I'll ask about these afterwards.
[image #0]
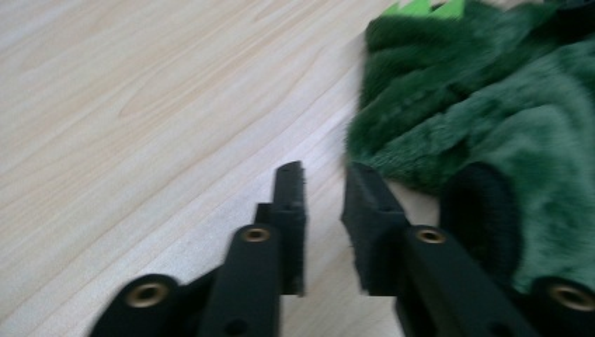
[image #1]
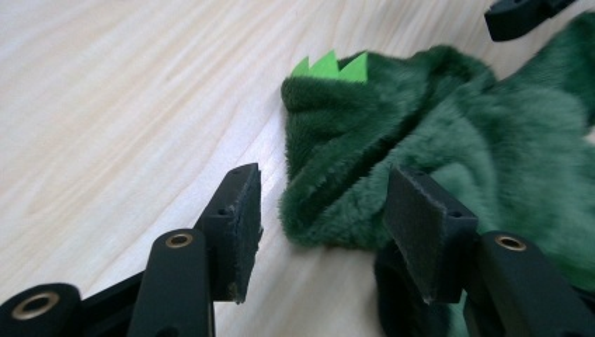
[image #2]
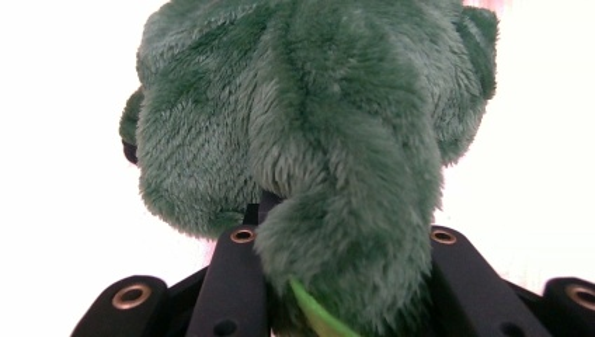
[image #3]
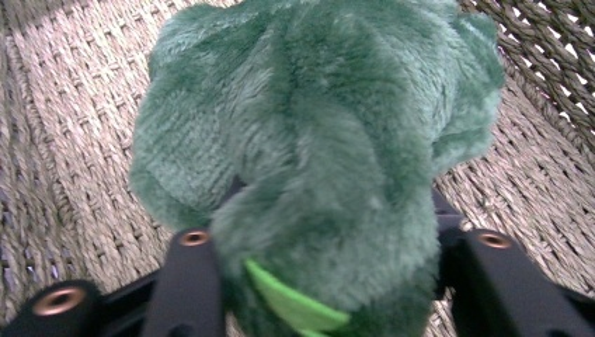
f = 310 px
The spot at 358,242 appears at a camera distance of 6.7 centimeters.
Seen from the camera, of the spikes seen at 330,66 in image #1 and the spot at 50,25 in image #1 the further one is the spot at 50,25 in image #1.
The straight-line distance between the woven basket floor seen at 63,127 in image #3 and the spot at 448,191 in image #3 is 21.9 centimeters.
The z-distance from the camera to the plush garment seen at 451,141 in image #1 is 13.9 centimeters.
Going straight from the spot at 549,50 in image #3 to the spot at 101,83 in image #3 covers 24.7 centimeters.
